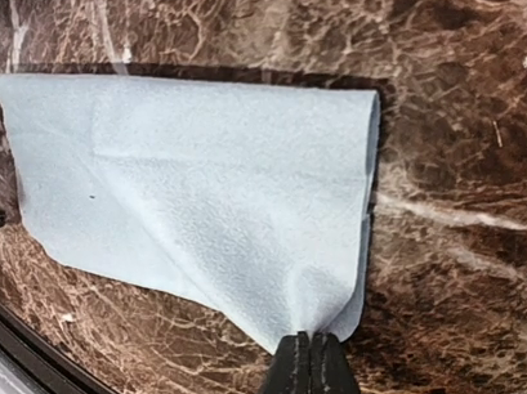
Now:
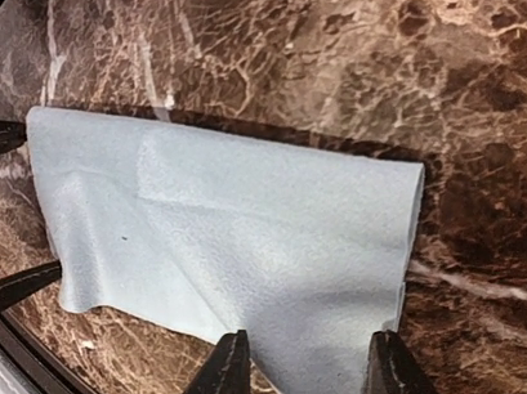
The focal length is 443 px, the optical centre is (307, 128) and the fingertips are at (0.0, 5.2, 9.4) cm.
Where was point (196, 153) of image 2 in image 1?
[149, 102]
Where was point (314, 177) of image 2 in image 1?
[266, 113]
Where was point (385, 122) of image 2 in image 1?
[335, 51]
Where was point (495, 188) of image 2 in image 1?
[451, 109]
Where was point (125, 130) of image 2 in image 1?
[83, 87]
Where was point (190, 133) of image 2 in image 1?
[144, 82]
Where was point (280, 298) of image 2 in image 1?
[240, 246]
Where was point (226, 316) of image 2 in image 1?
[189, 269]
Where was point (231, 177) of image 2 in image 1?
[183, 122]
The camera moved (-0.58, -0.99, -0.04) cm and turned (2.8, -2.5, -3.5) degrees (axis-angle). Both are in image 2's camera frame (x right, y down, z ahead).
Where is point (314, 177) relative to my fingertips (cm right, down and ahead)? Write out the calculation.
In image 1: (266, 113)
Lens distortion: small
Corrected for the turn = (266, 113) rotated by (-2.8, 2.5, 3.5) degrees = (286, 133)
Disparity in y = 133 - 177 = -44 px
Pixels from centre = 133 - 128 = 5 px
Depth = (focal length * move down - pixels from centre * move ahead) / disparity = (443 * (-0.99) - 5 * (-0.04)) / (-44) = (-438.57 - (-0.2)) / (-44) = -438.37 / (-44) = 10.0 cm
Right of the camera = (x - centre x) * depth / focal length = (314 - 307) * 10.0 / 443 = 0.2 cm
Down from the camera = (y - centre y) * depth / focal length = (177 - 128) * 10.0 / 443 = 1.1 cm
From the fingertips = (right, down, depth) - fingertips = (0.2, 1.1, 10.0) - (0.0, 5.2, 9.4) = (0.2, -4.1, 0.6) cm
Would the fingertips close on that exact spot? no
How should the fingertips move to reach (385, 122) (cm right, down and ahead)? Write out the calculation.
In image 1: (335, 51)
Lens distortion: small
Corrected for the turn = (335, 51) rotated by (-2.8, 2.5, 3.5) degrees = (358, 75)
Disparity in y = 75 - 122 = -47 px
Pixels from centre = 75 - 128 = -53 px
Depth = (focal length * move down - pixels from centre * move ahead) / disparity = (443 * (-0.99) - (-53) * (-0.04)) / (-47) = (-438.57 - 2.12) / (-47) = -440.69 / (-47) = 9.4 cm
Right of the camera = (x - centre x) * depth / focal length = (385 - 307) * 9.4 / 443 = 1.7 cm
Down from the camera = (y - centre y) * depth / focal length = (122 - 128) * 9.4 / 443 = -0.1 cm
From the fingertips = (right, down, depth) - fingertips = (1.7, -0.1, 9.4) - (0.0, 5.2, 9.4) = (1.7, -5.3, 0.0) cm
Would the fingertips close on that exact spot? no
